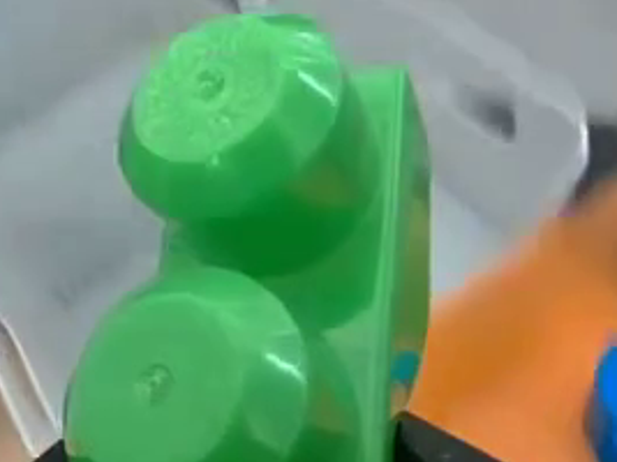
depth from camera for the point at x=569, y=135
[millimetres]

249

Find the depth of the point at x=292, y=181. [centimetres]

8.2

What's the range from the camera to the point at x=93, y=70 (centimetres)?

42.4

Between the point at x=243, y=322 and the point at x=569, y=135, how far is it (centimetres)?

20.0

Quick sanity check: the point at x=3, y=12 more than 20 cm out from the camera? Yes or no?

yes

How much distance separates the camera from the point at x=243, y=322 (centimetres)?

7.1

